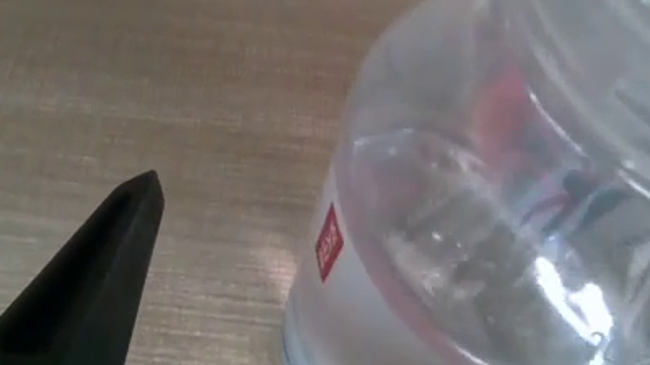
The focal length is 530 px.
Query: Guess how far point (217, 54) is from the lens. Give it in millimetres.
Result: 254 mm
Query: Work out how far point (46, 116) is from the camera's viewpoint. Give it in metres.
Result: 0.223 m
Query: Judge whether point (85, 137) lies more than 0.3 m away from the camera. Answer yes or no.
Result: No
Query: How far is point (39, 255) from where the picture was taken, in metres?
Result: 0.194 m
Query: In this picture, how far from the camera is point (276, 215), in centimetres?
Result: 21.5 cm
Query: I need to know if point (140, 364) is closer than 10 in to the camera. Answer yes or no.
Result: Yes
